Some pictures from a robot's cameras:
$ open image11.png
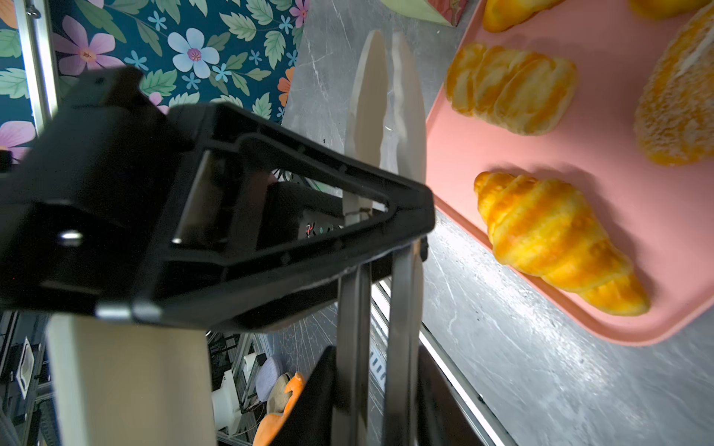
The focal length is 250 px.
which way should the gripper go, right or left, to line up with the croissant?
right
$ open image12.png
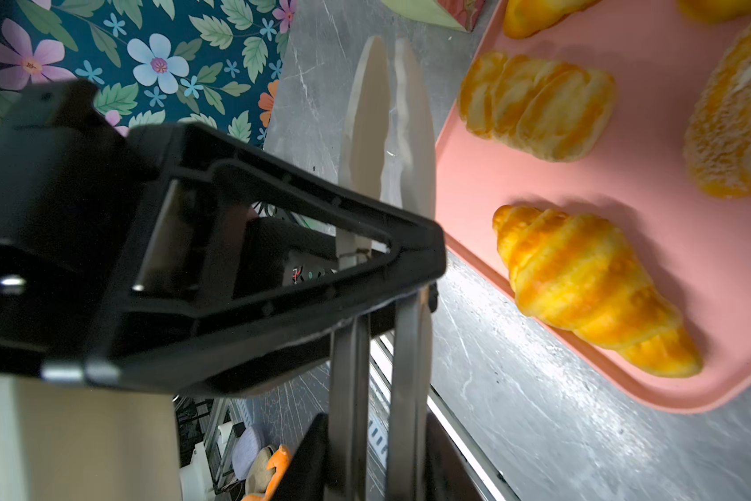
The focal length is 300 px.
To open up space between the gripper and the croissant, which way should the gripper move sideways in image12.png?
left
